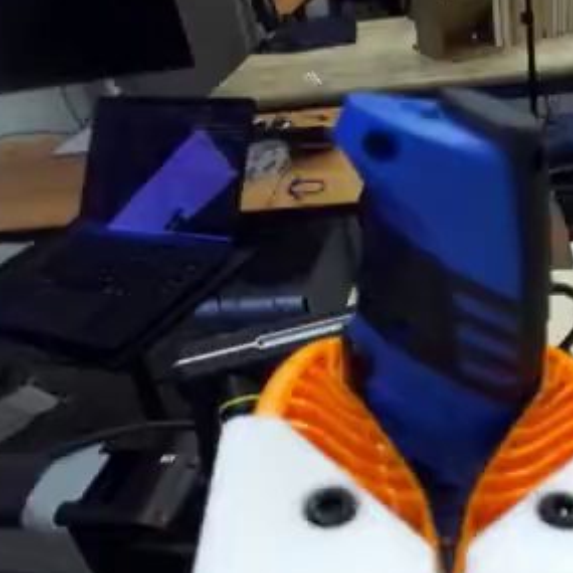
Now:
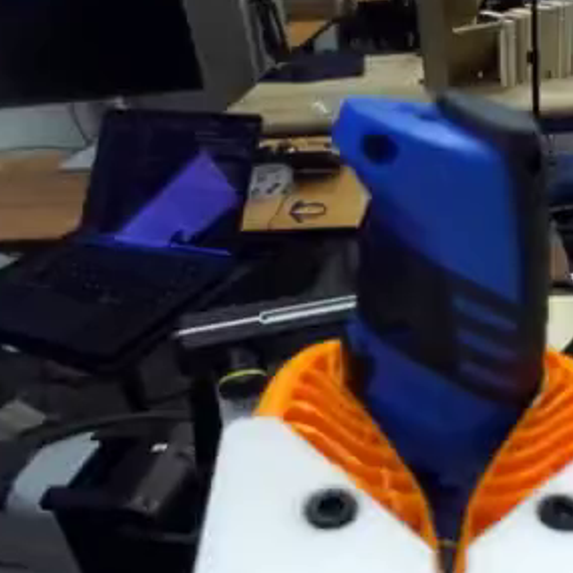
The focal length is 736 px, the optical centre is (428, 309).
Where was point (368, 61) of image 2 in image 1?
[360, 27]
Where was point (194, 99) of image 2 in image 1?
[185, 77]
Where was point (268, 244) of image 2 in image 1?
[268, 223]
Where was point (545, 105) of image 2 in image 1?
[541, 66]
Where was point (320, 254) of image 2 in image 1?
[322, 228]
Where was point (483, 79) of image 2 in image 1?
[478, 41]
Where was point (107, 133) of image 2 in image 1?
[101, 121]
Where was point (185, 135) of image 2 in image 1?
[179, 121]
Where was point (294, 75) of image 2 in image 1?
[286, 45]
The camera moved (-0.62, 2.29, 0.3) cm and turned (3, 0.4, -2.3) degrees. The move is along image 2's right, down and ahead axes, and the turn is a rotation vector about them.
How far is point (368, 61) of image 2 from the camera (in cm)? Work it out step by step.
In image 1: (360, 27)
Lens distortion: small
With the camera's turn undone = (360, 27) rotated by (-3, -0.4, 2.3) degrees = (367, 68)
Disparity in y = 68 - 61 = 7 px, too small to triangulate
Depth by eye ≈ 299.1 cm
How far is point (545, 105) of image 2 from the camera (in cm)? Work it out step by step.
In image 1: (541, 66)
Lens distortion: small
With the camera's turn undone = (541, 66) rotated by (-3, -0.4, 2.3) degrees = (543, 113)
Disparity in y = 113 - 105 = 8 px, too small to triangulate
Depth by eye ≈ 216.4 cm
